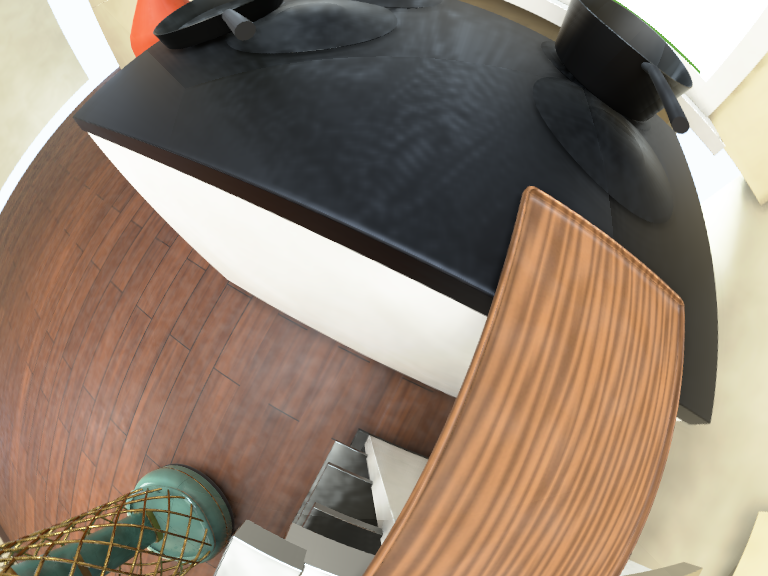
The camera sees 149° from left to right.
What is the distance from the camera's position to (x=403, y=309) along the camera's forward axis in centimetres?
34.6

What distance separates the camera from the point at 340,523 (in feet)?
0.966

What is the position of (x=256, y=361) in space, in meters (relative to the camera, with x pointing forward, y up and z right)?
(1.003, -0.273, -0.474)

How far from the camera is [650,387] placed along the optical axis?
186 millimetres

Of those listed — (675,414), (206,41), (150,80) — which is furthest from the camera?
(206,41)

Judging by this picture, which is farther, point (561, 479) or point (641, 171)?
point (641, 171)

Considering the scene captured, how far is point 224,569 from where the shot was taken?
0.353 ft

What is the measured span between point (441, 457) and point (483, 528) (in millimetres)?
65

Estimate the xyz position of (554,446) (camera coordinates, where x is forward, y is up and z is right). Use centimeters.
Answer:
(16.4, -11.3, 12.1)

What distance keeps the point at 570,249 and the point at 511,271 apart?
0.073m

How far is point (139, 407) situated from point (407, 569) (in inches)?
52.20

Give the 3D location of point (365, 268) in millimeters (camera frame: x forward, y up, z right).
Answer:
(284, 19, -18)

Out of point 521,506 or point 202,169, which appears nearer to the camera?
point 521,506

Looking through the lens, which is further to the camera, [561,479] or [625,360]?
[625,360]

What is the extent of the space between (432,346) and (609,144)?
1.290 feet

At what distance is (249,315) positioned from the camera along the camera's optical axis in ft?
3.454

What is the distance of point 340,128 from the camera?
24.3cm

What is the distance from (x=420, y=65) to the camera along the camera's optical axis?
0.965ft

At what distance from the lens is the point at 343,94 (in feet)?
0.855

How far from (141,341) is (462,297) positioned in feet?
4.423

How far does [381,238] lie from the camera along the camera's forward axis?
210mm

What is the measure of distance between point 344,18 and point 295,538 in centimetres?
60.8

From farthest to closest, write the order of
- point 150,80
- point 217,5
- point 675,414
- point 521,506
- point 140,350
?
point 140,350, point 217,5, point 150,80, point 675,414, point 521,506
